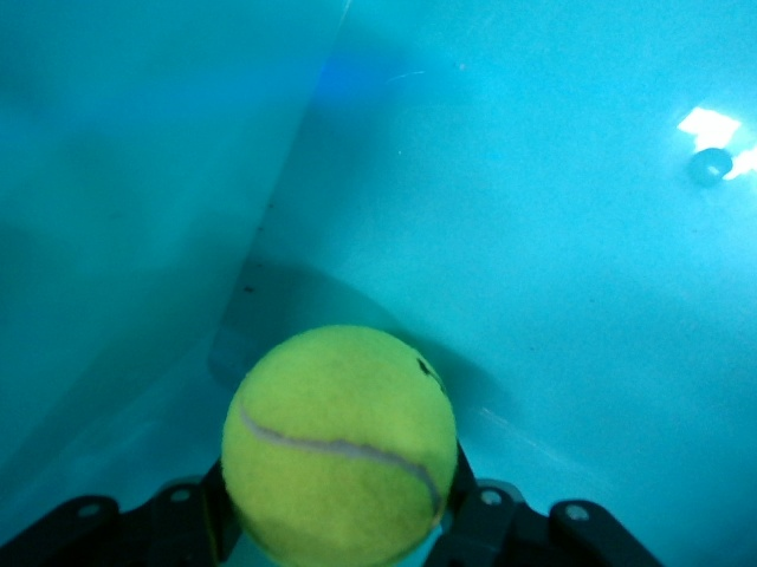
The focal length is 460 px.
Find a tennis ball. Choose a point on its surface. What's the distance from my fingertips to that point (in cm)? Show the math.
Where the fingertips would meet: pixel (351, 451), depth ≈ 16.4 cm
Tennis ball: pixel (340, 443), depth ≈ 10.4 cm
Ahead = object depth − fingertip depth = 10.4 − 16.4 = -6.0 cm
Right of the fingertips ≈ 0.1 cm
Down from the fingertips ≈ -2.4 cm
Total distance = √(ahead² + right² + down²) = √((-6.0)² + 0.1² + (-2.4)²) = 6.5 cm
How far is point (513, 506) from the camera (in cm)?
11.0
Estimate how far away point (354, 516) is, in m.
0.102
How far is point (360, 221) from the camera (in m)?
0.154
